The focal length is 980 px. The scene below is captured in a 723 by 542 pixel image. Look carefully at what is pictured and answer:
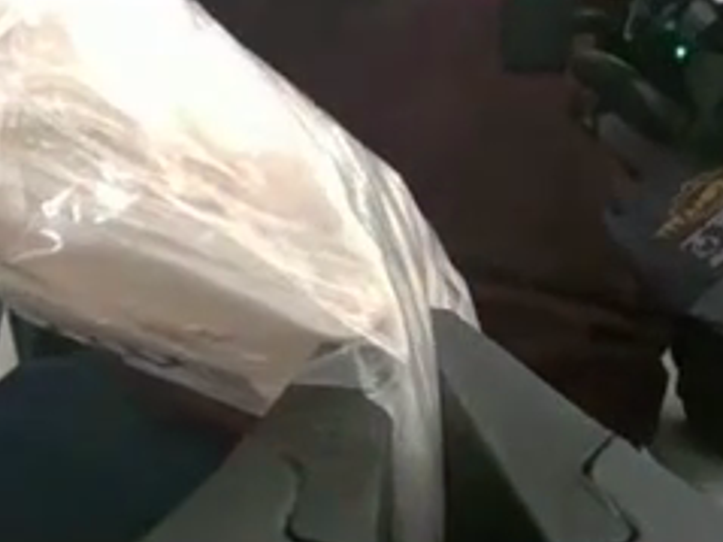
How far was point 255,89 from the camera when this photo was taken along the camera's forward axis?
0.112 metres

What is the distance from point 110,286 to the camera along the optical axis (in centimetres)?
9.9

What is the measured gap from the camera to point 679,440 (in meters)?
0.654

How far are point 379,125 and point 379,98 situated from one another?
17 mm

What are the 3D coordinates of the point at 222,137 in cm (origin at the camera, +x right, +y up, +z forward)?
(-1.5, 1.5, 10.6)

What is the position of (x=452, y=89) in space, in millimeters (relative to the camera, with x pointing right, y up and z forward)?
(57, 116, 618)

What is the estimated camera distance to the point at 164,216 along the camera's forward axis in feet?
0.326

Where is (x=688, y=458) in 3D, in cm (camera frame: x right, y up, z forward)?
(20.5, -11.6, 64.0)

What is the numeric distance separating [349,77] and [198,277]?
1.749 ft

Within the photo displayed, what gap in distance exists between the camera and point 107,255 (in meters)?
0.098

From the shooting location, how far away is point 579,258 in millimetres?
633

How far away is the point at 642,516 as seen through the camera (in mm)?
63

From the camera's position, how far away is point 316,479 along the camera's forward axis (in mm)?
66

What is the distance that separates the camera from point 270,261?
0.098 m
